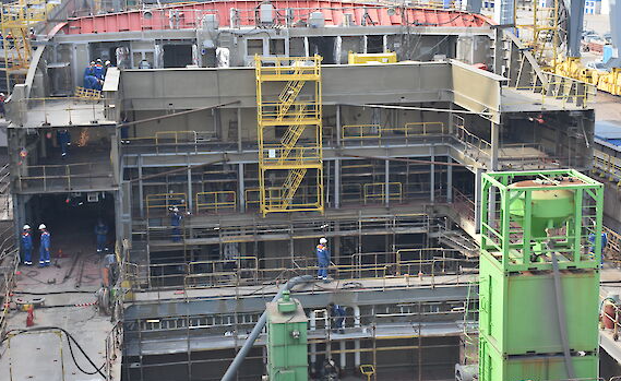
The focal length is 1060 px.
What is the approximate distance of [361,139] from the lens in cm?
3282

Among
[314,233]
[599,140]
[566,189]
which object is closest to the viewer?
[566,189]

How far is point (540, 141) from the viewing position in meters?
33.5

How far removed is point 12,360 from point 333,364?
770 cm

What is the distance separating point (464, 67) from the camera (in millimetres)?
31099

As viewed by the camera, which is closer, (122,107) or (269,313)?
(269,313)

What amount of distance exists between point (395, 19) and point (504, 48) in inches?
256

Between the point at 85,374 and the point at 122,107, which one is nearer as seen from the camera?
the point at 85,374

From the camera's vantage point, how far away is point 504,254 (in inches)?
679

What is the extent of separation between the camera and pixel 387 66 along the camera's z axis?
32021mm

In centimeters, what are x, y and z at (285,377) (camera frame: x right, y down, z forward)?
(-46, 340, 1937)

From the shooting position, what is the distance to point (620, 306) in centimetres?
2334

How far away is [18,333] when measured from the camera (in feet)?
72.9

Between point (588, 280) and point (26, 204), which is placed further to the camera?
point (26, 204)

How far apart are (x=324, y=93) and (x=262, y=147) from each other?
2.61 m

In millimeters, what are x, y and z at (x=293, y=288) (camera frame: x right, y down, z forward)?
(-429, 2412, 26099)

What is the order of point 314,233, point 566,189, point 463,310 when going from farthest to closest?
point 314,233 → point 463,310 → point 566,189

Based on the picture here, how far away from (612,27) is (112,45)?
29.3m

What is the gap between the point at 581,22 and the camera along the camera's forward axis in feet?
164

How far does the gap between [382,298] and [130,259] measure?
7.84 meters

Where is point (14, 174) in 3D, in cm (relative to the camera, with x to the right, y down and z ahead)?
(-790, -44, 2843)

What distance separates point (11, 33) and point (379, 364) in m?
24.7

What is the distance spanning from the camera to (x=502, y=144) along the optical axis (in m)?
33.5
